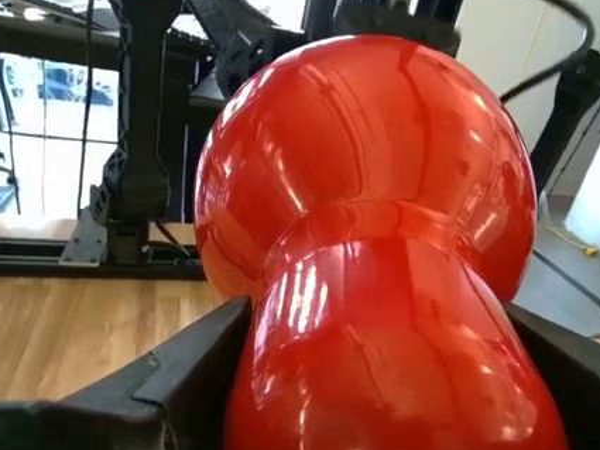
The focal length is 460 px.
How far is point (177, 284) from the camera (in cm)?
65.9
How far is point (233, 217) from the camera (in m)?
0.112
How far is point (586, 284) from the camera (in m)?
2.675
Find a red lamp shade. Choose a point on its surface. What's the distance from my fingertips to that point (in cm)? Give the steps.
Where the fingertips would meet: at (362, 322), depth ≈ 11.0 cm
Red lamp shade: at (367, 201), depth ≈ 9.9 cm
Ahead = object depth - fingertip depth = 9.9 - 11.0 = -1.1 cm
Right of the fingertips ≈ 0.0 cm
Down from the fingertips ≈ -2.8 cm
Straight-line distance = √(ahead² + right² + down²) = √((-1.1)² + 0.0² + (-2.8)²) = 3.0 cm
